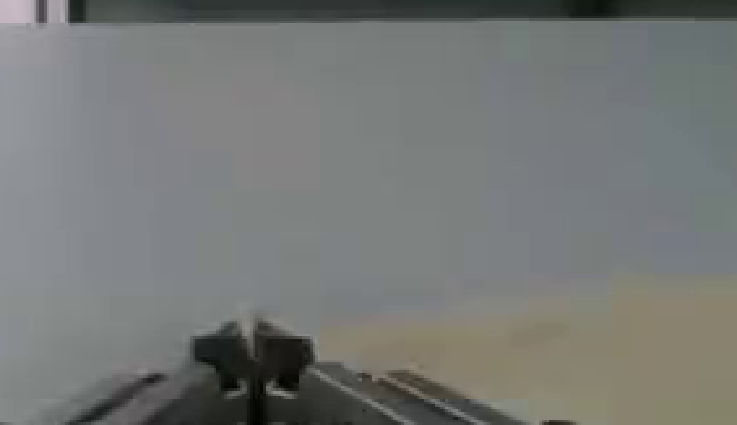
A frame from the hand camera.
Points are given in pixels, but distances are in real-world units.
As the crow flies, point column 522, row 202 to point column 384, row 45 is 13.4 centimeters.
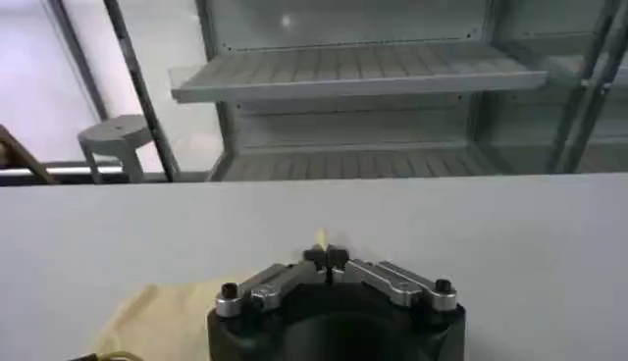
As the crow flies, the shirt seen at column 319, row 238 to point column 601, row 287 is 17.2 centimeters.
